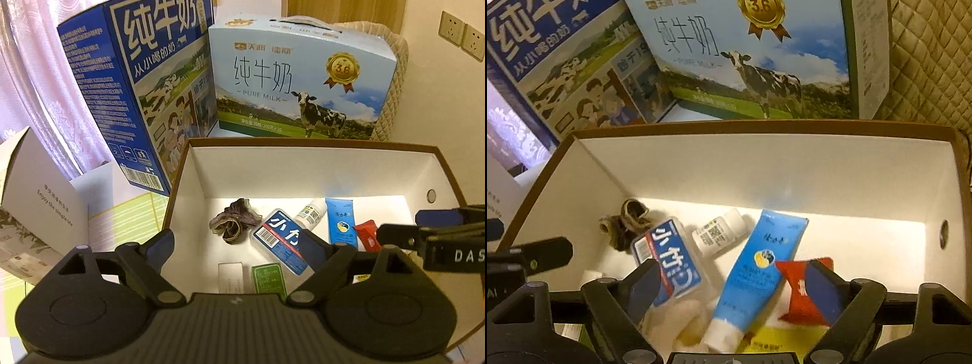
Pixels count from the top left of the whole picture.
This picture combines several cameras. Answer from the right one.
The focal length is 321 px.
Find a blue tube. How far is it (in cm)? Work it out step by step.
Pixel: (759, 273)
Endpoints: (731, 270), (774, 292)
Span in pixels = √((774 - 731)² + (292 - 270)²) = 48 px
Actual span ≈ 4.1 cm
Depth = focal length · actual span / span in pixels = 321 · 4.1 / 48 = 27.4 cm
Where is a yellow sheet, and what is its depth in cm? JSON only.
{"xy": [771, 341], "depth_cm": 22.9}
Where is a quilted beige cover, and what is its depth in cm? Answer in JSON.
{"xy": [952, 34], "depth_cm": 39.7}
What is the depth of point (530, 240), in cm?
25.9
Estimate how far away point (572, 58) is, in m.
0.315
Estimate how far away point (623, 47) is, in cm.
36.7
